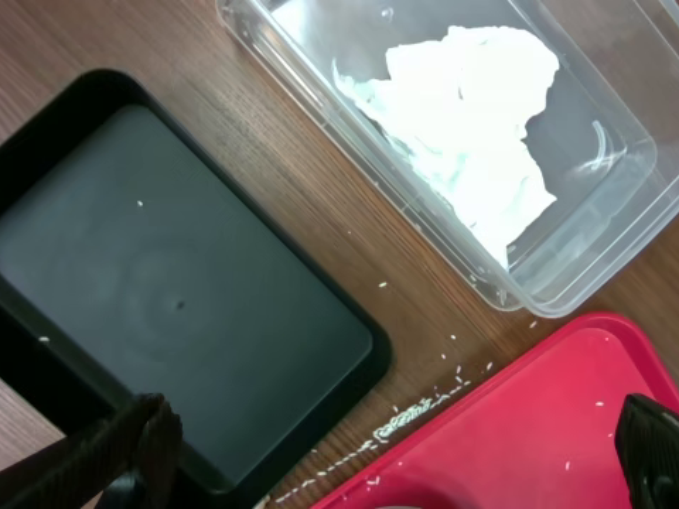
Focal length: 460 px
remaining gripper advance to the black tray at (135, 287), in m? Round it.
0.21 m from the fingertips.

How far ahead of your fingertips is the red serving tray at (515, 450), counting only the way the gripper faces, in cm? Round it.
Something like 19 cm.

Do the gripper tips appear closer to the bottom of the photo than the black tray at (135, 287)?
Yes.

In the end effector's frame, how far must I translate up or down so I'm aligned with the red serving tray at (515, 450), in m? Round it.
The gripper should go 0.23 m down.

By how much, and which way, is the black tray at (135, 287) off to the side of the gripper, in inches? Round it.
7 in to the left, roughly.

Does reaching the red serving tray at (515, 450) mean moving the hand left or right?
Confirmed: right.

